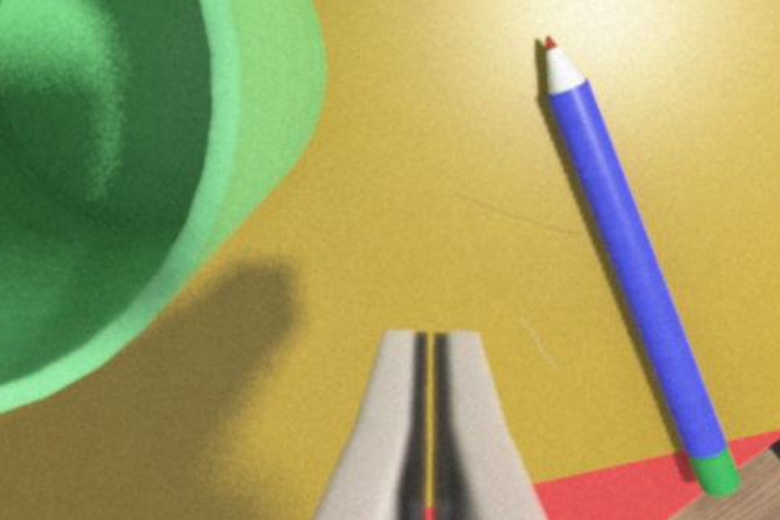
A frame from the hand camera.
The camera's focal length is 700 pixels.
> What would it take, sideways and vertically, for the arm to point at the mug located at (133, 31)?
Left 7.3 cm, then up 3.2 cm
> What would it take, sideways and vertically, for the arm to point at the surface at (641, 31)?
Right 5.4 cm, then up 3.1 cm
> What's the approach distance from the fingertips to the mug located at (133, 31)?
About 9.3 cm
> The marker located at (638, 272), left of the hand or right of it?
Right
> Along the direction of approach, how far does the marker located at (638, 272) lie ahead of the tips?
About 8.0 cm
